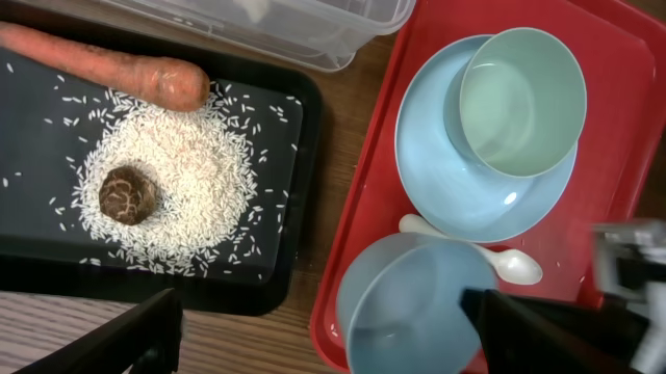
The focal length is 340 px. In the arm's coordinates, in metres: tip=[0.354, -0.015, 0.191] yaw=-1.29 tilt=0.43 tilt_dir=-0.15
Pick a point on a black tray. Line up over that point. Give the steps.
Black tray: at (40, 268)
Going straight down, the gripper lands at: (287, 211)
Gap right in the picture ≈ -0.186 m
Gap up in the picture ≈ -0.040 m
Picture right, in the arm's axes = (cos(yaw), sin(yaw)) = (cos(-1.29), sin(-1.29)) = (0.277, -0.961)
Picture up, in the arm's axes = (-sin(yaw), cos(yaw)) = (0.961, 0.277)
Move = gap right · picture right + gap up · picture up = -0.186 · (0.277, -0.961) + (-0.040) · (0.961, 0.277) = (-0.090, 0.168) m
New position = tip + move = (0.354, -0.015) + (-0.090, 0.168) = (0.264, 0.153) m
Length of the move = √((-0.090)² + 0.168²) = 0.191 m
Lined up already (within 0.02 m)? 0.191 ≥ 0.02, so no
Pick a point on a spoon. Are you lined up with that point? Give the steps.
Spoon: at (518, 270)
Going straight down, the gripper lands at: (287, 211)
Gap right in the picture ≈ 0.222 m
Gap up in the picture ≈ -0.059 m
Picture right, in the arm's axes = (cos(yaw), sin(yaw)) = (cos(-1.29), sin(-1.29)) = (0.277, -0.961)
Picture up, in the arm's axes = (-sin(yaw), cos(yaw)) = (0.961, 0.277)
Move = gap right · picture right + gap up · picture up = 0.222 · (0.277, -0.961) + (-0.059) · (0.961, 0.277) = (0.005, -0.230) m
New position = tip + move = (0.354, -0.015) + (0.005, -0.230) = (0.359, -0.245) m
Length of the move = √(0.005² + (-0.230)²) = 0.230 m
Lined up (within 0.02 m)? 0.230 ≥ 0.02, so no
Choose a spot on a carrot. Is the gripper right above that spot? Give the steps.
Carrot: at (164, 81)
Going straight down, the gripper lands at: (287, 211)
Gap right in the picture ≈ -0.087 m
Gap up in the picture ≈ 0.096 m
Picture right, in the arm's axes = (cos(yaw), sin(yaw)) = (cos(-1.29), sin(-1.29)) = (0.277, -0.961)
Picture up, in the arm's axes = (-sin(yaw), cos(yaw)) = (0.961, 0.277)
Move = gap right · picture right + gap up · picture up = -0.087 · (0.277, -0.961) + 0.096 · (0.961, 0.277) = (0.068, 0.110) m
New position = tip + move = (0.354, -0.015) + (0.068, 0.110) = (0.422, 0.095) m
Length of the move = √(0.068² + 0.110²) = 0.129 m
Lined up (within 0.02 m)? 0.129 ≥ 0.02, so no
